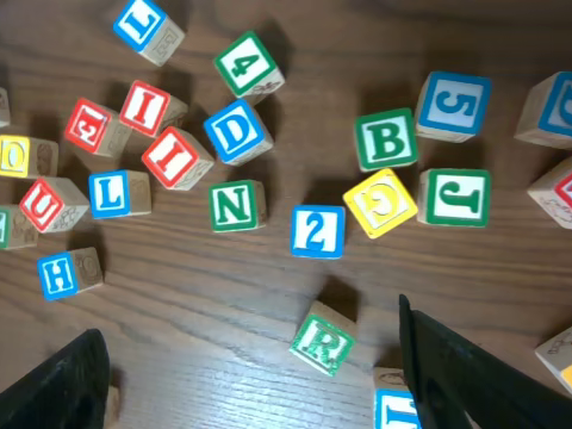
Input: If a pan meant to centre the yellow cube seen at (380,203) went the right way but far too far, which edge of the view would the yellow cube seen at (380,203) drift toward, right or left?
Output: Left
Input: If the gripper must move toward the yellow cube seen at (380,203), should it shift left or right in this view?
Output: Right
